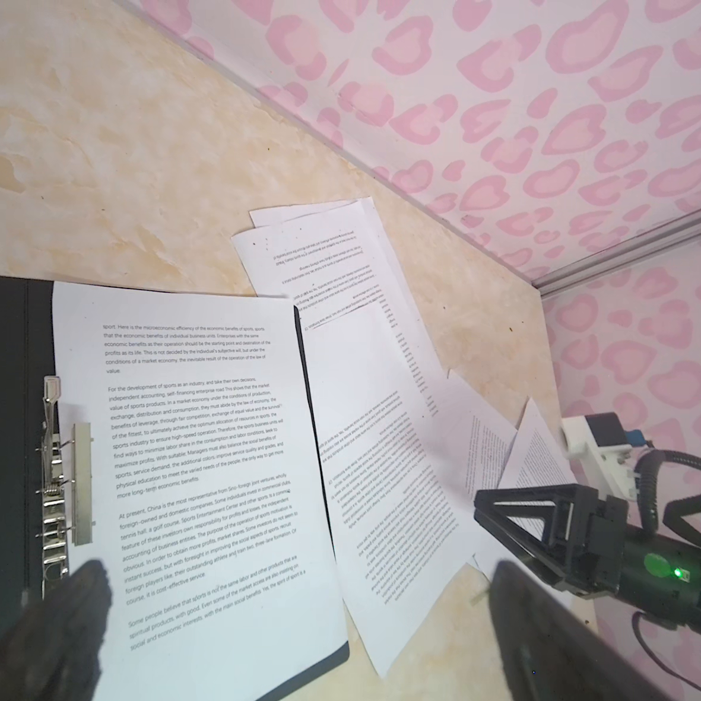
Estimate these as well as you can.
(1) How far must the fingertips go to be at the sheet located at (402, 542)?
Solution: 0.364m.
